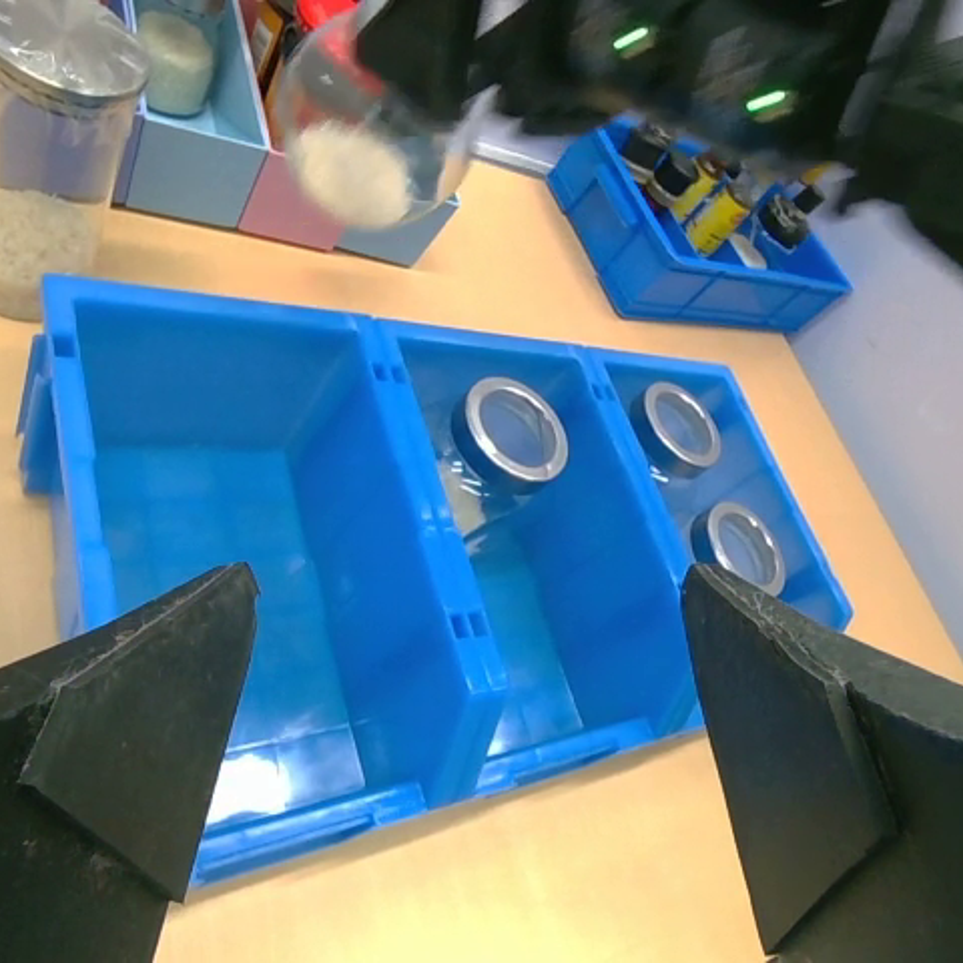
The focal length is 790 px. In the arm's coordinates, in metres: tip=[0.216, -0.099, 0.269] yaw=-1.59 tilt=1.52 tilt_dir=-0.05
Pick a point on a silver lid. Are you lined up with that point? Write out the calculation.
Silver lid: at (63, 51)
Where the gripper would land if it went straight down: (161, 842)
Gap right in the image ≈ -0.136 m
Gap up in the image ≈ 0.263 m
Image right, in the arm's axes = (cos(yaw), sin(yaw)) = (cos(-1.59), sin(-1.59)) = (-0.019, -1.000)
Image up, in the arm's axes = (-sin(yaw), cos(yaw)) = (1.000, -0.019)
Move = gap right × image right + gap up × image up = -0.136 × (-0.019, -1.000) + 0.263 × (1.000, -0.019) = (0.266, 0.131) m
Goal = tip + move = (0.216, -0.099) + (0.266, 0.131) = (0.482, 0.032) m
Distance to move = √(0.266² + 0.131²) = 0.297 m
Lined up (within 0.02 m)? 0.297 ≥ 0.02, so no
